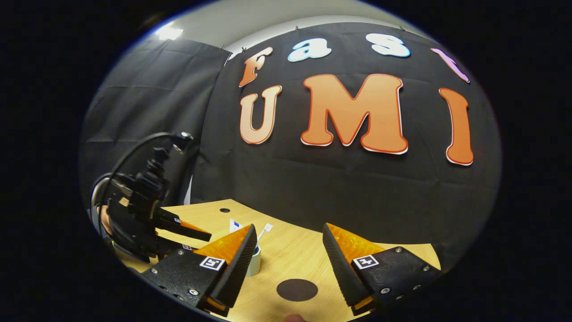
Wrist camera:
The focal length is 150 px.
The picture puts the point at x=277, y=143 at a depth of 56.8 centimetres.
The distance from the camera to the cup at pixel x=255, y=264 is 23.8 centimetres.
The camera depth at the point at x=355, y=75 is 36.3 centimetres.
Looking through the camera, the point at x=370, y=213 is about 37.0 centimetres away.
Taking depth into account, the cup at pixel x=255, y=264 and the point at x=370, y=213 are 36.5 centimetres apart.
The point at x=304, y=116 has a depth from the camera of 49.1 centimetres.
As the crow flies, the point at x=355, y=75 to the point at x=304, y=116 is 26.6 centimetres.
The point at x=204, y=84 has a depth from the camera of 75.4 centimetres.
